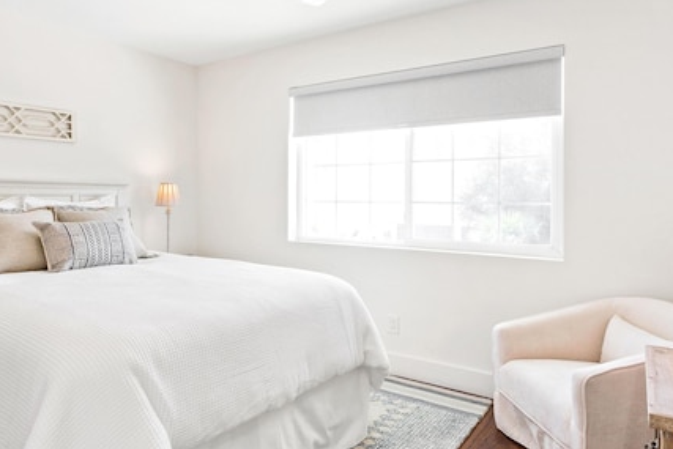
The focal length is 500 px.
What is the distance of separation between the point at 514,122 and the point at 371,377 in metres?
1.73

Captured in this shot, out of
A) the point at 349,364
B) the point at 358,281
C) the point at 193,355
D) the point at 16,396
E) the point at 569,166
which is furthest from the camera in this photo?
the point at 358,281

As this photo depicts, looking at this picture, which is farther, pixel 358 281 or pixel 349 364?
pixel 358 281

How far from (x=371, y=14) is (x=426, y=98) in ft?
2.16

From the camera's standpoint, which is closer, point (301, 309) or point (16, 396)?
point (16, 396)

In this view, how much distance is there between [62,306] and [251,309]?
0.68m

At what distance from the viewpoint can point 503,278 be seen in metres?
3.12

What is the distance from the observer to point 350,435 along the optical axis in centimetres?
246

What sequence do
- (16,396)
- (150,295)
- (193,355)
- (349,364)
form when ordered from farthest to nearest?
(349,364) → (150,295) → (193,355) → (16,396)

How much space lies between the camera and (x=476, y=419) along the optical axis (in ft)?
9.39

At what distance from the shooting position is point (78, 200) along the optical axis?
10.9 feet

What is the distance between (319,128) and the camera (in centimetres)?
374

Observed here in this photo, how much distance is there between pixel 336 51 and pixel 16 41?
219cm

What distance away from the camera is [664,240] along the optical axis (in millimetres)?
2714

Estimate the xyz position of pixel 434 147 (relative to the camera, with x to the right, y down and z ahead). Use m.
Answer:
(0.63, -0.52, 3.39)

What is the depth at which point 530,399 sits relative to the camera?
237 centimetres

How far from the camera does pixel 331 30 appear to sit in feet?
11.6

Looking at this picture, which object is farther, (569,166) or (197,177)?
(197,177)

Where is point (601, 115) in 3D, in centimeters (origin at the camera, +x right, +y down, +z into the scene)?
(139, -59, 282)

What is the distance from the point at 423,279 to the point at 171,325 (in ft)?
6.80

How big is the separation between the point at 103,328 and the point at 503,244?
7.93 feet

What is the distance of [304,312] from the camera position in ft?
7.06

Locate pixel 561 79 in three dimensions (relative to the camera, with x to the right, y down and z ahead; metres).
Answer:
(1.24, -0.82, 2.91)
